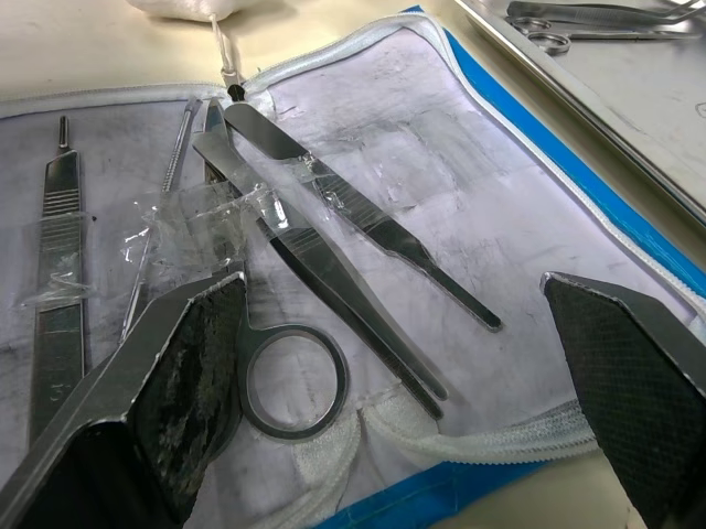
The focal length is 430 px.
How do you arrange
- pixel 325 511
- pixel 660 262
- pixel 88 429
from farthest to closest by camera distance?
pixel 660 262 > pixel 325 511 > pixel 88 429

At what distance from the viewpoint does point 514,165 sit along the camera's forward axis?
5.38 inches

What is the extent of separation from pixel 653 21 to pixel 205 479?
290mm

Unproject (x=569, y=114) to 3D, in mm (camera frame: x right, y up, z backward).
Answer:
(79, 54, -158)

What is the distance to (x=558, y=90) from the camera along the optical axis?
0.525 feet

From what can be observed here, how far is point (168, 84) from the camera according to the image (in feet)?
0.538

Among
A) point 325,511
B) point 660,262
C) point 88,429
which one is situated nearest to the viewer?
point 88,429

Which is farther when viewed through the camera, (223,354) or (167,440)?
(223,354)

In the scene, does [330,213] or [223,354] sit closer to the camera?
[223,354]

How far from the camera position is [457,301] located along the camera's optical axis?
109mm

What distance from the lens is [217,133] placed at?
142 millimetres

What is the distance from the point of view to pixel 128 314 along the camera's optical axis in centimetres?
10.3

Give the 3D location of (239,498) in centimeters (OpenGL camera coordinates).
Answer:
(-2.2, -4.6, -8.4)

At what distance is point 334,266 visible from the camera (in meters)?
0.114

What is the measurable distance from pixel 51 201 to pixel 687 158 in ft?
0.662

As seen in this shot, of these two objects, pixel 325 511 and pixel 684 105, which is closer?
pixel 325 511

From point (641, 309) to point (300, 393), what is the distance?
2.69 inches

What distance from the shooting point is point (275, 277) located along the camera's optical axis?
11.4 cm

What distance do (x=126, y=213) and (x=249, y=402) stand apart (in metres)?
0.067

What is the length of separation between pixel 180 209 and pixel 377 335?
0.066m

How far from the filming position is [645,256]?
0.112m

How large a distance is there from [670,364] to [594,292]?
2.1 centimetres

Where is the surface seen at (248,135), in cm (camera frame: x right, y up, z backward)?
(-3.4, 4.1, -14.2)
